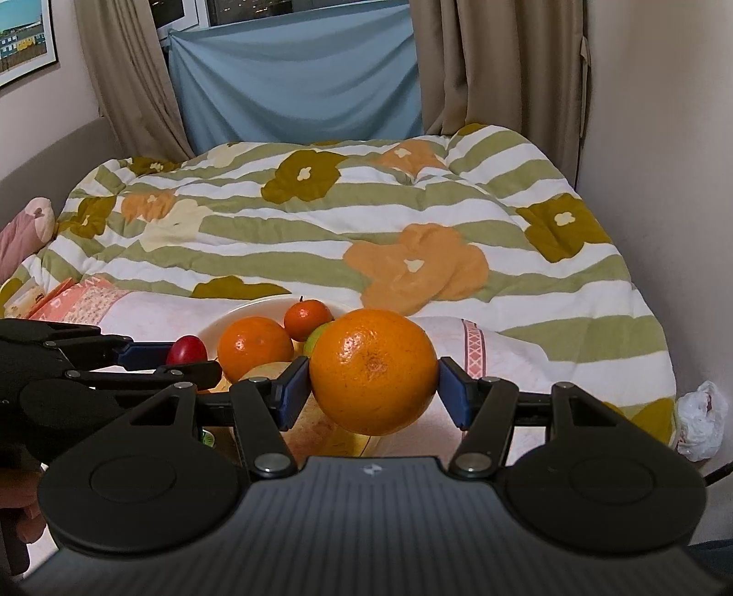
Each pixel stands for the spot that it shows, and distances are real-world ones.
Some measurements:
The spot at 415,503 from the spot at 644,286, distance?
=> 1.025 metres
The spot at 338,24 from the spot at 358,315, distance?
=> 1.413 metres
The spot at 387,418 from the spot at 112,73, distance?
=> 1.871 metres
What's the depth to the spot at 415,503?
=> 0.047 metres
